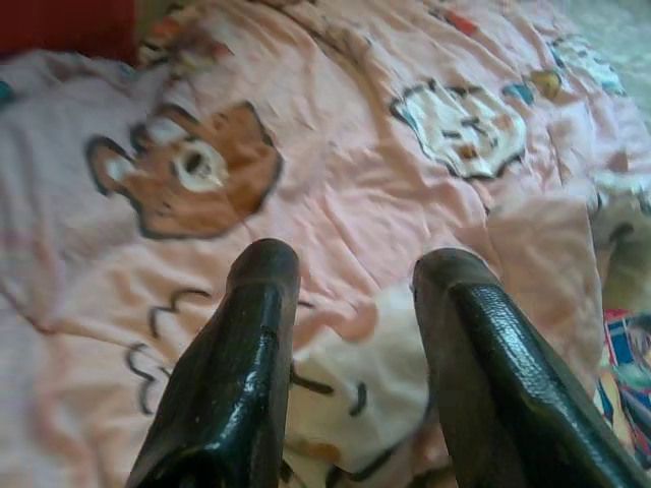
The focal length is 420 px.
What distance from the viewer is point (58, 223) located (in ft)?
0.973

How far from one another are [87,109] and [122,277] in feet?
0.704

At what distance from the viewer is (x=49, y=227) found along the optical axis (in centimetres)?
29.0

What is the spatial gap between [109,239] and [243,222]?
0.359 feet

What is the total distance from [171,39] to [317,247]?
50.3 centimetres

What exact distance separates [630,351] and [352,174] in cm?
30.2

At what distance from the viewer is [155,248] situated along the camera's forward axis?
13.23 inches

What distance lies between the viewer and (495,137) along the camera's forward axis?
51.4 centimetres

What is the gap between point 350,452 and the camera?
214mm

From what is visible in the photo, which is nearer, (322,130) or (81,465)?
(81,465)

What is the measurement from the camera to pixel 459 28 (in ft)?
2.330

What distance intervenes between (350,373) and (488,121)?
0.443 metres

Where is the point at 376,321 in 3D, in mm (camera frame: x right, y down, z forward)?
(27, 41, 228)

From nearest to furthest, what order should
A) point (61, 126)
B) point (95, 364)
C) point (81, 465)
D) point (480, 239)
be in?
point (81, 465) → point (95, 364) → point (480, 239) → point (61, 126)

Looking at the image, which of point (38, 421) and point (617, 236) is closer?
point (38, 421)

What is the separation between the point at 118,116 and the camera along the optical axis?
43.3 centimetres

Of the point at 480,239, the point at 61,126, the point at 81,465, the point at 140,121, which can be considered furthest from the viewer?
the point at 140,121

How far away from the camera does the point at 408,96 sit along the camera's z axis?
538 millimetres

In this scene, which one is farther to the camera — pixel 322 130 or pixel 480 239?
pixel 322 130

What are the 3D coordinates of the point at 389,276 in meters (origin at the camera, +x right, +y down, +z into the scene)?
(0.055, 0.026, 0.370)

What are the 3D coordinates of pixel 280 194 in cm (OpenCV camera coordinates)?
(-4.7, -5.2, 40.2)

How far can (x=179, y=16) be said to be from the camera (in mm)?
714

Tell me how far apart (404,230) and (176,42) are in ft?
1.588
